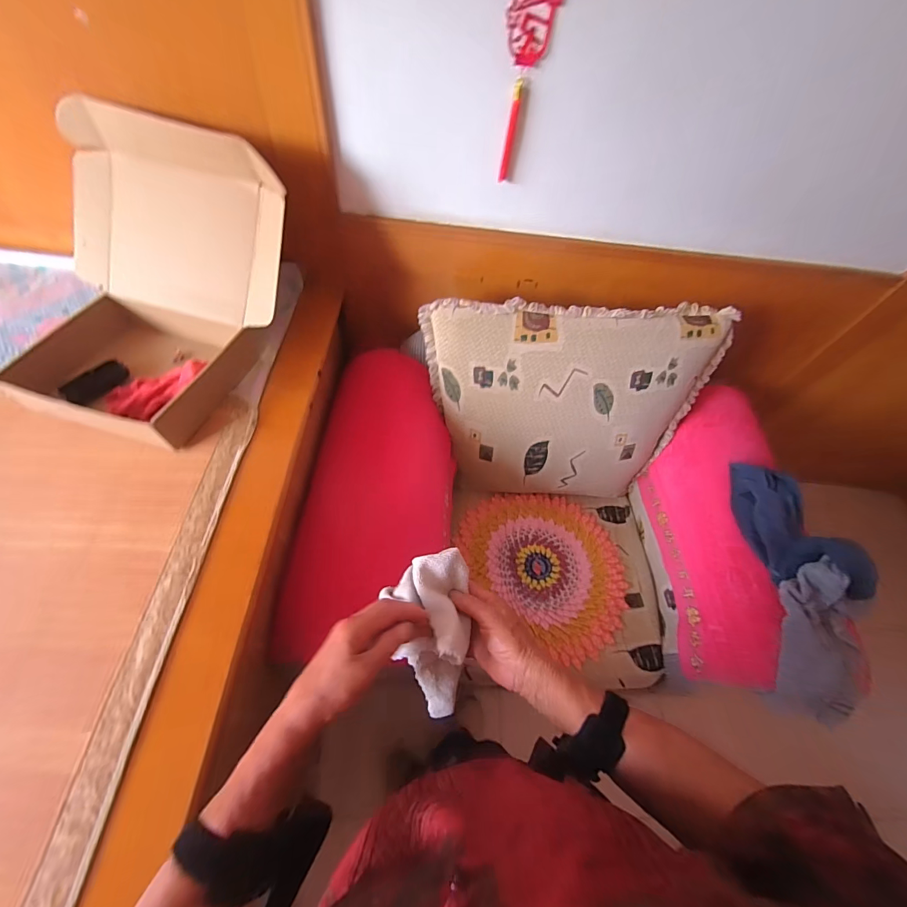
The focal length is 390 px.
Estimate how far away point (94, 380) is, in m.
0.739
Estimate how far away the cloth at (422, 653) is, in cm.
40.2
